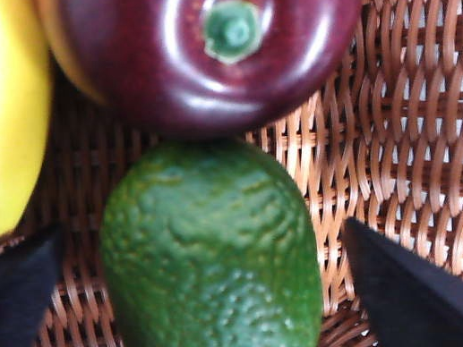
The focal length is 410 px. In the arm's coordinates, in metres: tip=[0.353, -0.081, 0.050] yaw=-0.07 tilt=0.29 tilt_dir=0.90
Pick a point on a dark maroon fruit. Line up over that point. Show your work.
Dark maroon fruit: pixel (208, 17)
Spot straight below the gripper: (208, 230)
Error right in the picture ~ -0.006 m
Error up in the picture ~ 0.057 m
Picture right, in the arm's axes = (cos(yaw), sin(yaw)) = (cos(-0.07), sin(-0.07)) = (0.998, -0.070)
Picture up, in the arm's axes = (-sin(yaw), cos(yaw)) = (0.070, 0.998)
Move = error right * picture right + error up * picture up = -0.006 * (0.998, -0.070) + 0.057 * (0.070, 0.998) = (-0.002, 0.057) m
New position = tip + move = (0.353, -0.081) + (-0.002, 0.057) = (0.351, -0.024) m
Length of the move = sqrt((-0.002)**2 + 0.057**2) = 0.057 m
Already lined up (within 0.02 m)? 0.057 >= 0.02, so no
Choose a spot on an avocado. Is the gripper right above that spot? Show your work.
Avocado: pixel (213, 249)
Spot straight below the gripper: (208, 230)
Error right in the picture ~ -0.005 m
Error up in the picture ~ 0.009 m, after correcting for the viewing angle (in raw pixels, the point is below the landing spot)
Picture right, in the arm's axes = (cos(yaw), sin(yaw)) = (cos(-0.07), sin(-0.07)) = (0.998, -0.070)
Picture up, in the arm's axes = (-sin(yaw), cos(yaw)) = (0.070, 0.998)
Move = error right * picture right + error up * picture up = -0.005 * (0.998, -0.070) + 0.009 * (0.070, 0.998) = (-0.004, 0.009) m
New position = tip + move = (0.353, -0.081) + (-0.004, 0.009) = (0.349, -0.072) m
Length of the move = sqrt((-0.004)**2 + 0.009**2) = 0.010 m
Lined up (within 0.02 m)? 0.010 < 0.02, so yes
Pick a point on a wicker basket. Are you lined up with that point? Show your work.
Wicker basket: pixel (414, 97)
Spot straight below the gripper: (208, 230)
Error right in the picture ~ 0.067 m
Error up in the picture ~ 0.040 m
Picture right, in the arm's axes = (cos(yaw), sin(yaw)) = (cos(-0.07), sin(-0.07)) = (0.998, -0.070)
Picture up, in the arm's axes = (-sin(yaw), cos(yaw)) = (0.070, 0.998)
Move = error right * picture right + error up * picture up = 0.067 * (0.998, -0.070) + 0.040 * (0.070, 0.998) = (0.070, 0.035) m
New position = tip + move = (0.353, -0.081) + (0.070, 0.035) = (0.423, -0.046) m
Length of the move = sqrt(0.070**2 + 0.035**2) = 0.078 m
Lined up (within 0.02 m)? 0.078 >= 0.02, so no
